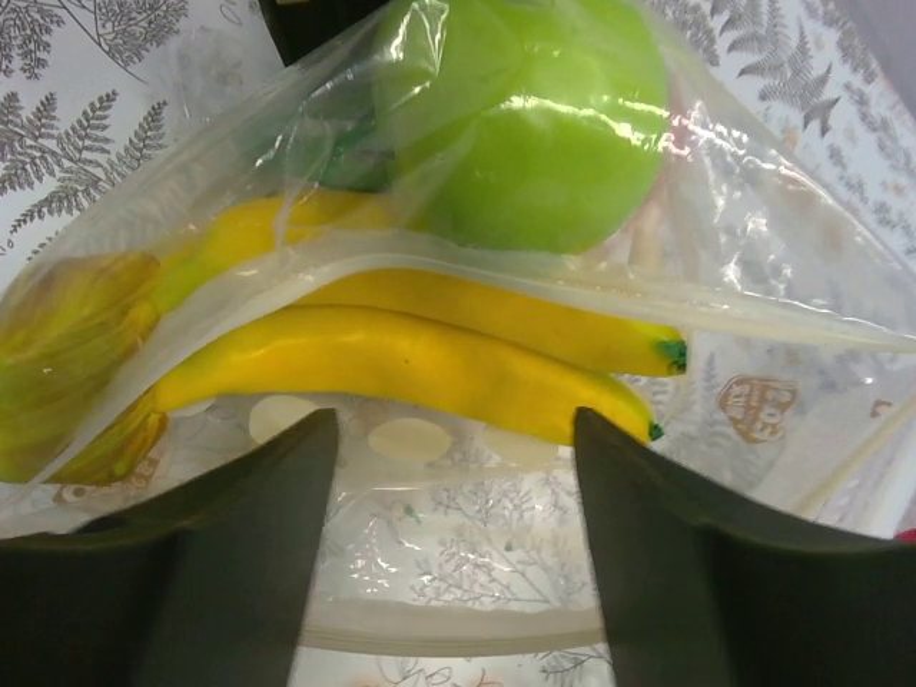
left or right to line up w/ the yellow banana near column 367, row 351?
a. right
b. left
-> b
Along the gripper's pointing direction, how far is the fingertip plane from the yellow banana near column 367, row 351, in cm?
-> 2.5 cm
